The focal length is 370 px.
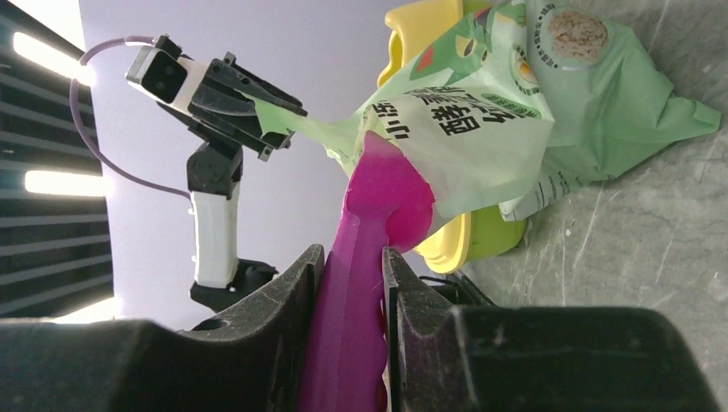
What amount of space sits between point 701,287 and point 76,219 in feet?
10.08

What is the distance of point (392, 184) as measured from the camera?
0.18 m

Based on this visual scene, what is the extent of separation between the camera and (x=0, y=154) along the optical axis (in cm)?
202.2

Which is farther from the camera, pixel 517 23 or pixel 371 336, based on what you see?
pixel 517 23

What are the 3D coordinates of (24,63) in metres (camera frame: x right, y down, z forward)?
(-1.980, -0.807, 2.110)

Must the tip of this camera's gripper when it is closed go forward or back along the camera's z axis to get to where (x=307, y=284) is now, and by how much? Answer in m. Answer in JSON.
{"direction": "back", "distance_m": 0.041}

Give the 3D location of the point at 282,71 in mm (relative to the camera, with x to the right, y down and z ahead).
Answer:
(-217, -327, 917)

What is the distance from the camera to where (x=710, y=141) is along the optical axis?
0.21 metres

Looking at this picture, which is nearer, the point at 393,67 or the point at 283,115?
the point at 283,115

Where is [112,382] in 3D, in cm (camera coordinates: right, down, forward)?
(-2.2, 1.5, 3.1)

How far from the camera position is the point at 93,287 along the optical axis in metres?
2.56

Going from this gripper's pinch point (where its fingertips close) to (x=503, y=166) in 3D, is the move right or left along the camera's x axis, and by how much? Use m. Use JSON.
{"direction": "right", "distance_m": 0.080}

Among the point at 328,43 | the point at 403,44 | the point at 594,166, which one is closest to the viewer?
the point at 594,166

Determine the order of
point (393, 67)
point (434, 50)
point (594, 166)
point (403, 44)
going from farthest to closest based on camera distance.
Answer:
point (393, 67)
point (403, 44)
point (434, 50)
point (594, 166)

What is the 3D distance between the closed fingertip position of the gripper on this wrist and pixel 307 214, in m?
0.82

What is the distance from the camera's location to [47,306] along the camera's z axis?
2300 millimetres

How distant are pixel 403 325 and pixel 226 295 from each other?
23.60 inches

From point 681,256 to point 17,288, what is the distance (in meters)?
2.97

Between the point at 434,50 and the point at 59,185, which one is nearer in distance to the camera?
the point at 434,50

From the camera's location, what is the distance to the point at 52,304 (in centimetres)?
232.9

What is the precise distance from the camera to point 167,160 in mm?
943

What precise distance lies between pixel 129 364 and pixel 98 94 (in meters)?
1.15

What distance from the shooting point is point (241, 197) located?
0.94 m

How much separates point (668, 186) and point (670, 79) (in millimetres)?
68

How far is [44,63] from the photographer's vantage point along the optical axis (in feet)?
7.18

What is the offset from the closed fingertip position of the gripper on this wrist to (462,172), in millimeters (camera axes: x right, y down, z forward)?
(55, -35, 50)
